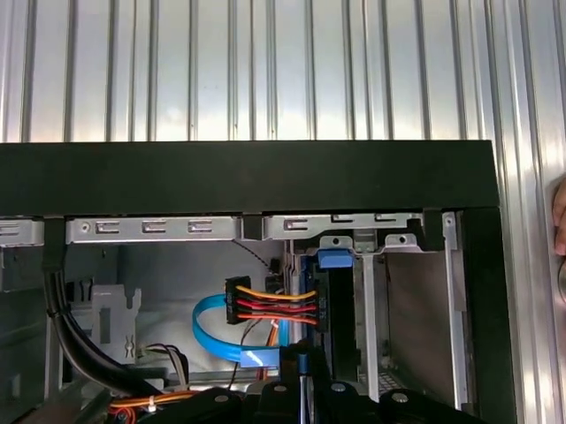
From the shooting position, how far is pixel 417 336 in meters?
0.263

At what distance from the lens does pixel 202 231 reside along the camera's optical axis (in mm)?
170

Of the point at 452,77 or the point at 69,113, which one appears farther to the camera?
the point at 452,77

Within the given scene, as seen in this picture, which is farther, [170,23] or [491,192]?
[170,23]

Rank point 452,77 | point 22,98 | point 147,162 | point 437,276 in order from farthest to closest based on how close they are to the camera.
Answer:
1. point 452,77
2. point 22,98
3. point 437,276
4. point 147,162

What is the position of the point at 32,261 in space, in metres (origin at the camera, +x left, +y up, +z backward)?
(0.139, -0.025, -0.192)

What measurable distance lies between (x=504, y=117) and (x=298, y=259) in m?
0.317

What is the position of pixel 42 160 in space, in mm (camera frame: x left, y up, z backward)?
(114, 26, -164)

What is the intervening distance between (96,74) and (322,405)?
0.374 meters

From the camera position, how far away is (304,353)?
5.70 inches

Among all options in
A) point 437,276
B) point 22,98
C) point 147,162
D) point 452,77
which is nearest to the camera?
point 147,162

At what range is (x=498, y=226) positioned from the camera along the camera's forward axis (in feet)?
0.573

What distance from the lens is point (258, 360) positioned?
176 millimetres

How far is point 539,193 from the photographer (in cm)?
36.7

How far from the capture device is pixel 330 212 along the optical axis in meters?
0.174

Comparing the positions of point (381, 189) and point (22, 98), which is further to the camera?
point (22, 98)

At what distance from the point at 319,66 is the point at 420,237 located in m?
0.251

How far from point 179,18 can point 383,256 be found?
32.1 centimetres

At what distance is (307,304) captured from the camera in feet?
0.598

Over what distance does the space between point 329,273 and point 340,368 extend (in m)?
0.050

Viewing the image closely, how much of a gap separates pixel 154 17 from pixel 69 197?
0.916 feet

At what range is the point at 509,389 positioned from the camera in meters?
0.167

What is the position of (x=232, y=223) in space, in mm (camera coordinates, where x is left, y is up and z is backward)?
(25, -4, -172)
